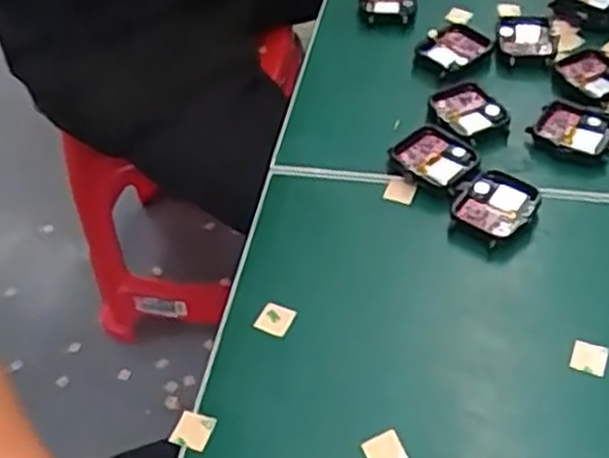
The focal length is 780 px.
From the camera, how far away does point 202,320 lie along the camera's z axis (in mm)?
1151

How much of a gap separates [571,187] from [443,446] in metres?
0.170

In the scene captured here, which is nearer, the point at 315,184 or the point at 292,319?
the point at 292,319

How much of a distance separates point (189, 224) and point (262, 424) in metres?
1.103

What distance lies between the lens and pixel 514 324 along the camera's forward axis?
361 mm

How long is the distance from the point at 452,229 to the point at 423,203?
2.5 cm

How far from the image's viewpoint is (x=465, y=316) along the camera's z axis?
36.8 centimetres

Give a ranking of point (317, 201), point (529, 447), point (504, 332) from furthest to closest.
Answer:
point (317, 201), point (504, 332), point (529, 447)

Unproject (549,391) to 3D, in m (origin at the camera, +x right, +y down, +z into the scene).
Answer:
(0.110, 0.074, 0.339)

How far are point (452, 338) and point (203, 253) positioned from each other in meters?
1.088

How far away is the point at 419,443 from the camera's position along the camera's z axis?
32.7 centimetres

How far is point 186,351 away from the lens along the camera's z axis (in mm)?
1196

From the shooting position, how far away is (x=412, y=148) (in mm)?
430

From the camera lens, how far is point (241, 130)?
81.1cm

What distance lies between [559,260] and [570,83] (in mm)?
134

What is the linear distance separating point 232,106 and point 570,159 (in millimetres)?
453

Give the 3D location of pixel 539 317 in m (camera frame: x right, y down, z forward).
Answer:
(0.113, 0.042, 0.362)

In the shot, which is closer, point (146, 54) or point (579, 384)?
point (579, 384)

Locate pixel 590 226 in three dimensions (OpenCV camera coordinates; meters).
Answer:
(0.152, -0.002, 0.398)

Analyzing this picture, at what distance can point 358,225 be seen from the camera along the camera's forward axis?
0.418 meters

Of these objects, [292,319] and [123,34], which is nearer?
[292,319]

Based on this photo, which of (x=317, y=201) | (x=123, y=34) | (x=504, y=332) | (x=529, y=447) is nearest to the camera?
(x=529, y=447)

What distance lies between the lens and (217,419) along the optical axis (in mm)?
346
